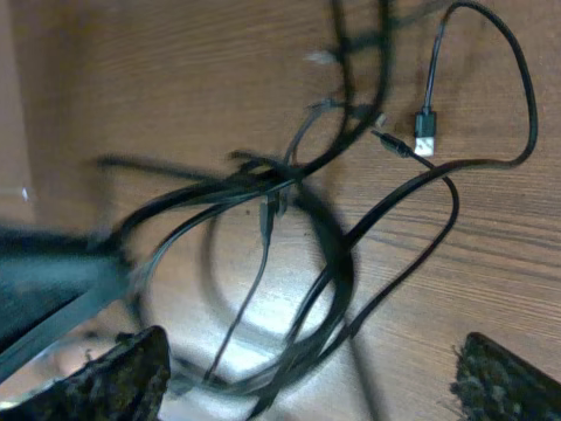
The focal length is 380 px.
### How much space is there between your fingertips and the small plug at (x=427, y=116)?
20.3 centimetres.

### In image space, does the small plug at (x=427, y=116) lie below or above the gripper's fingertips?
Above.

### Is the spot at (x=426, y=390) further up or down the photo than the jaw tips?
Down.

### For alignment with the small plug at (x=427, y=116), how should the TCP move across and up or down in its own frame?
7.3 centimetres right, then 2.2 centimetres up.

